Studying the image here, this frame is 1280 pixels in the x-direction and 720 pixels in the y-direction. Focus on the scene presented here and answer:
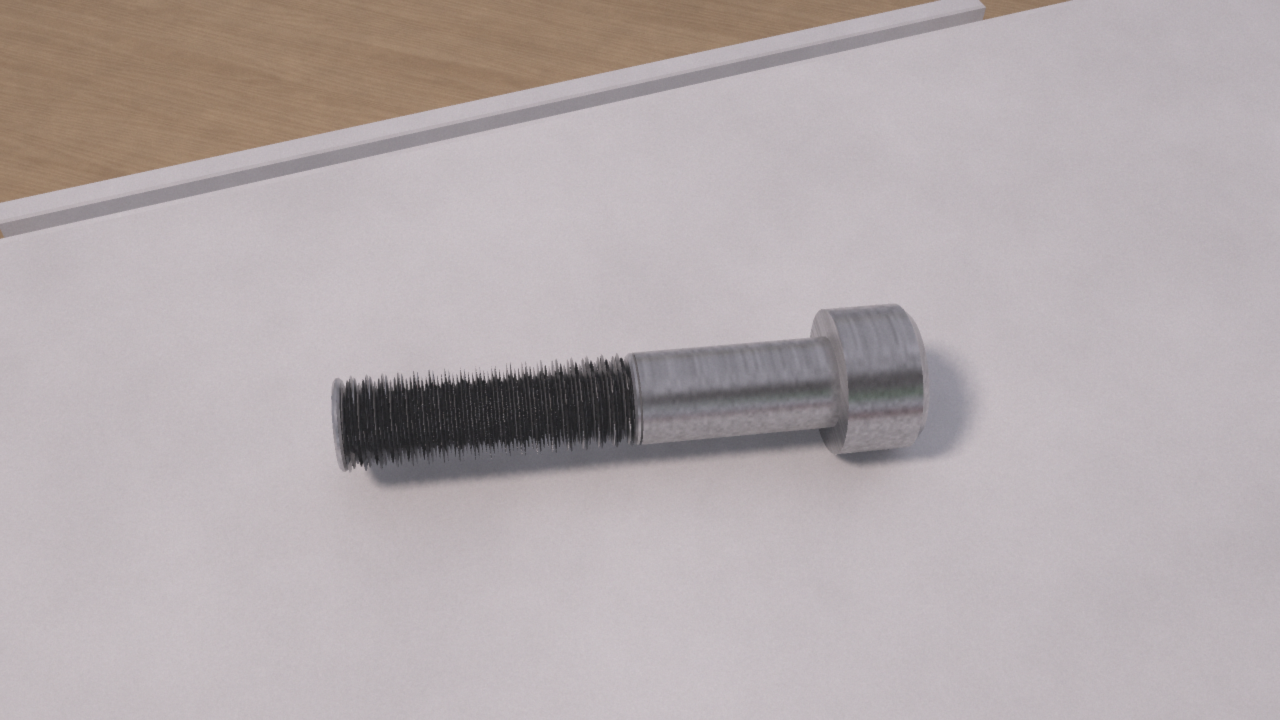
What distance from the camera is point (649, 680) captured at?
0.252 metres

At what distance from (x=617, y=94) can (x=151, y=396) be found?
32.4 centimetres

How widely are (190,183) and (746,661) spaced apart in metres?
0.358

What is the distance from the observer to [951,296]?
32.3 centimetres

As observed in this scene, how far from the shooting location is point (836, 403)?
0.274m

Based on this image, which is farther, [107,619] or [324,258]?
[324,258]

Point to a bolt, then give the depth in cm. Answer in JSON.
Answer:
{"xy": [661, 396], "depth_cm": 26.9}

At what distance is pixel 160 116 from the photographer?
2574 millimetres

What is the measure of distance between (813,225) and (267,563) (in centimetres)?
15.8

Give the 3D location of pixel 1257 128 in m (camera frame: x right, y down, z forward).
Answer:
(0.172, -0.065, 0.371)

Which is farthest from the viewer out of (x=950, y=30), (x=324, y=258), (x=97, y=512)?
(x=950, y=30)

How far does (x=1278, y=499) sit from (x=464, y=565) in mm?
174

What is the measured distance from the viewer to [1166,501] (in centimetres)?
28.4

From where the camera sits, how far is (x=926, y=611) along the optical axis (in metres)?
0.264

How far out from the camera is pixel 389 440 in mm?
264

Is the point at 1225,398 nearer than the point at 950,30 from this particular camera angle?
Yes

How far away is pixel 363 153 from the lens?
1.797 feet

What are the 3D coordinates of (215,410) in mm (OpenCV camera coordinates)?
(-93, 11, 292)
